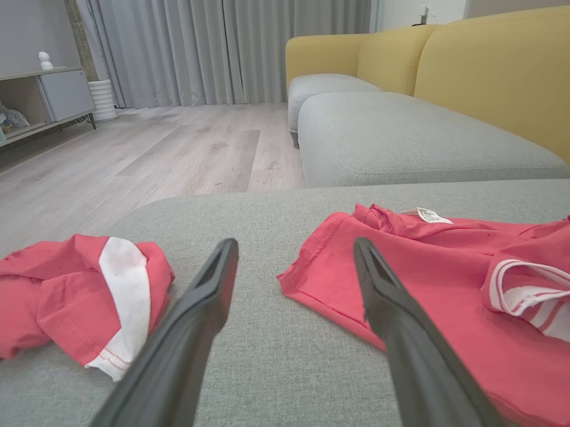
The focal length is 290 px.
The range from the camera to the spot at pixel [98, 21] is 3.2 m.
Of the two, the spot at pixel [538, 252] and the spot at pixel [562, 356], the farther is the spot at pixel [538, 252].
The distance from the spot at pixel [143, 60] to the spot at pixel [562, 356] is 4.1 m.
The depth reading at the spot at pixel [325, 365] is 0.2 m.
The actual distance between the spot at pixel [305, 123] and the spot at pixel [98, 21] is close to 3.4 m.
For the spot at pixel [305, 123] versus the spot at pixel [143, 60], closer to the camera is the spot at pixel [305, 123].
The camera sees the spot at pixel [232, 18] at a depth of 3.2 m.
